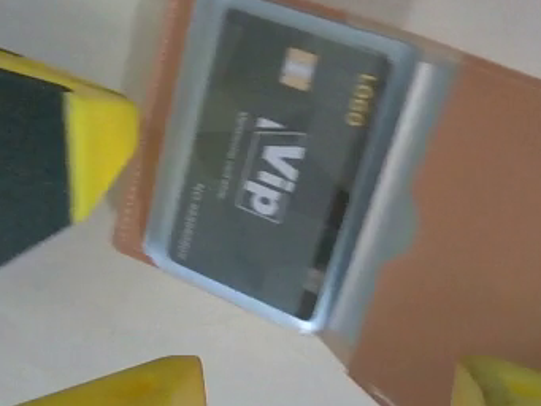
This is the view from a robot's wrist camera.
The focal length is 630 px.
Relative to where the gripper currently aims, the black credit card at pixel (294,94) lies 1.0 cm to the left and 0.8 cm up.
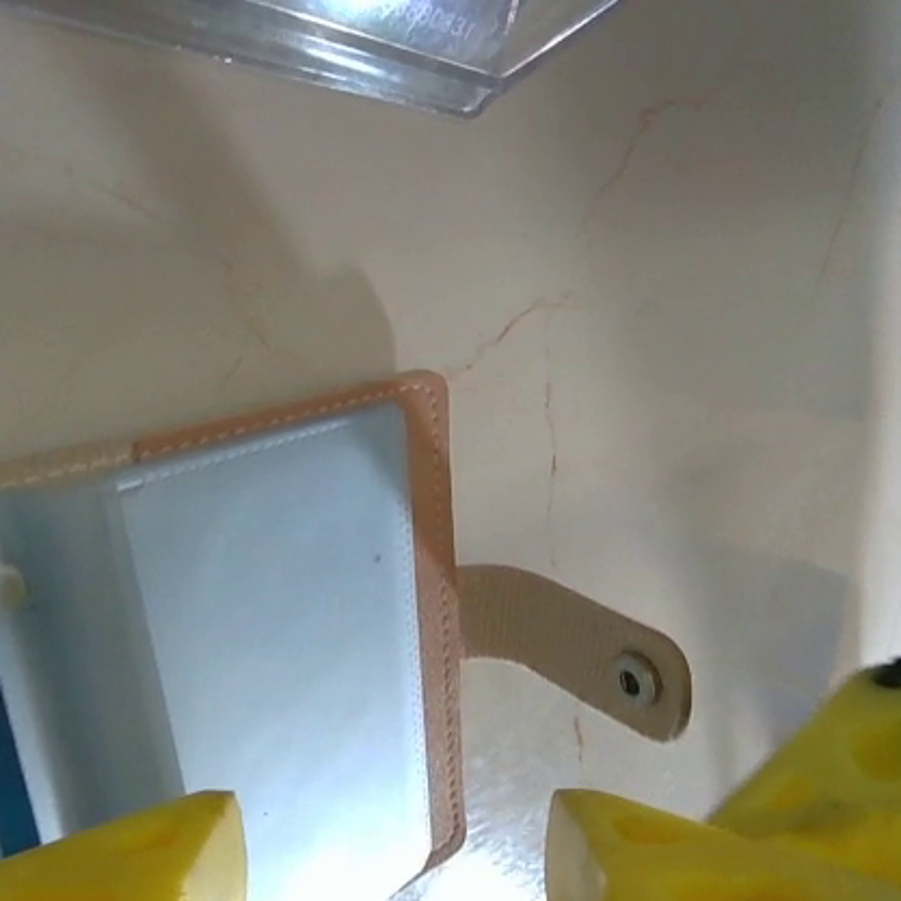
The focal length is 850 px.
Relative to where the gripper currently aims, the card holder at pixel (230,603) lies 2.4 cm to the left and 0.8 cm up.
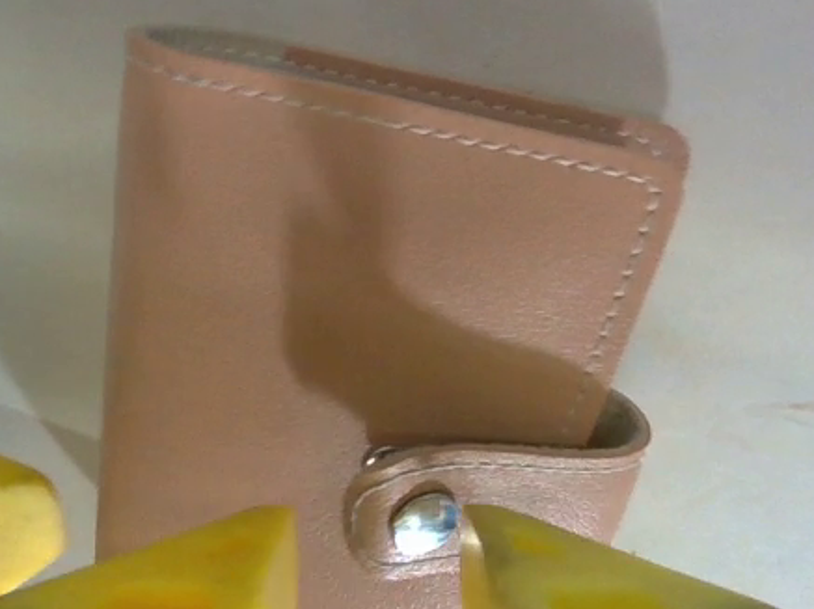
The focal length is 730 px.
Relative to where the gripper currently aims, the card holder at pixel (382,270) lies 0.0 cm to the right and 3.2 cm up.
